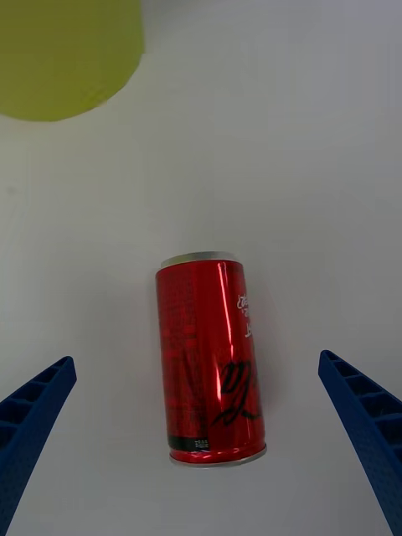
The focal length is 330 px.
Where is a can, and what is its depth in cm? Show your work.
Location: (212, 364)
Edge pixels: (201, 252), (218, 465)
Size in pixels = √((218 − 201)² + (465 − 252)²) = 214 px
Actual size ≈ 10.4 cm
Depth = focal length × actual size ÷ size in pixels = 330 × 10.4 ÷ 214 = 16.0 cm
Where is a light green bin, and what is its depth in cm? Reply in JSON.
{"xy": [68, 54], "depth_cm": 20.6}
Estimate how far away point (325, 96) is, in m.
0.251
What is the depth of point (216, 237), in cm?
22.9
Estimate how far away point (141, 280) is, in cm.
22.4
